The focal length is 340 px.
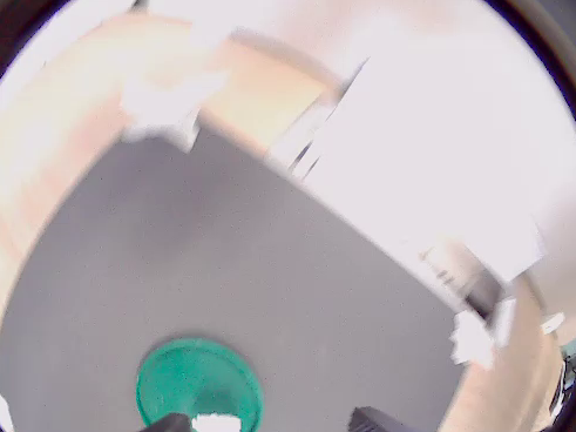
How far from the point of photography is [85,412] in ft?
0.468

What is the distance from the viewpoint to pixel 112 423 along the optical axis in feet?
0.487

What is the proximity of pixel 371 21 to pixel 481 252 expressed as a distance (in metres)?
0.292

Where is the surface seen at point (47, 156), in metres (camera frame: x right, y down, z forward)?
(-0.224, -0.067, 0.212)

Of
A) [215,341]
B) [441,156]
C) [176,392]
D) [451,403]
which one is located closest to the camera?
[176,392]

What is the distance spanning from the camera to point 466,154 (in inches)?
10.75

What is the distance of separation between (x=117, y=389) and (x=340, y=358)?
0.164 meters

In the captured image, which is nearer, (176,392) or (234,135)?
(176,392)

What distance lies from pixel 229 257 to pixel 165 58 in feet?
0.793

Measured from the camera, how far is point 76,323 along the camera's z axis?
17.3 cm

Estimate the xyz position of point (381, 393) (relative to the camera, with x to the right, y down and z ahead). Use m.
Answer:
(0.075, 0.136, 0.217)

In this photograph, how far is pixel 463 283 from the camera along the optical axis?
0.394m

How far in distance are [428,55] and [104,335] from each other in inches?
13.65

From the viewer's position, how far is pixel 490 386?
0.249 meters

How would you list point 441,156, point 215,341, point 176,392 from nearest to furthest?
1. point 176,392
2. point 215,341
3. point 441,156

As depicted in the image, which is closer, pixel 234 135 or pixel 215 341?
pixel 215 341

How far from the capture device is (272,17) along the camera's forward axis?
0.281 meters

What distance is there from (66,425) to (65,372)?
5.1 centimetres

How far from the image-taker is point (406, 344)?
0.789 ft

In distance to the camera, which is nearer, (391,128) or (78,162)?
(78,162)

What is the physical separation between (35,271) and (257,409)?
0.200m

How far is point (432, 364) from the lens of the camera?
0.240m

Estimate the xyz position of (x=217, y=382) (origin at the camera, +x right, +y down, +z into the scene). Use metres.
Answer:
(-0.045, 0.106, 0.188)
